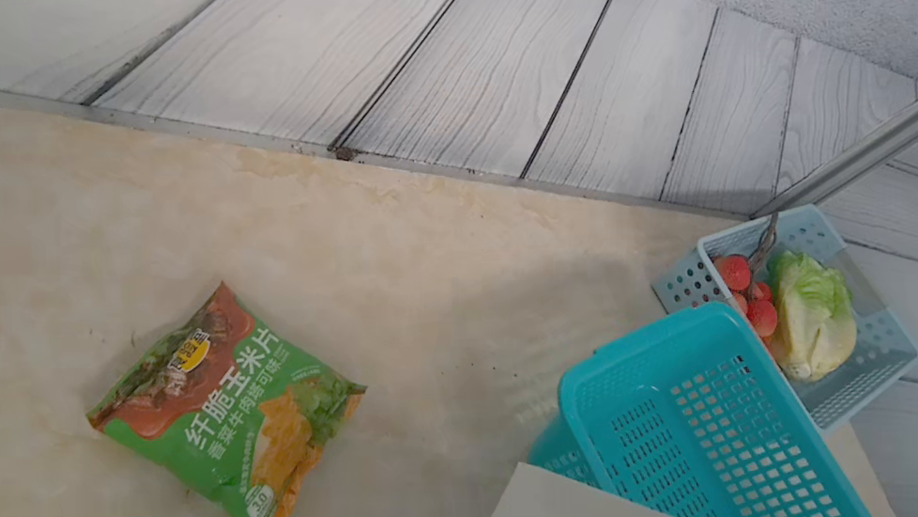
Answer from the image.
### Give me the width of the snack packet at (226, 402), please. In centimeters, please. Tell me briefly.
The snack packet at (226, 402) measures 13.3 centimeters across.

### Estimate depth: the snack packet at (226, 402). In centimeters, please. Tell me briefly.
From the viewpoint of this photo, the snack packet at (226, 402) is 41.3 centimeters away.

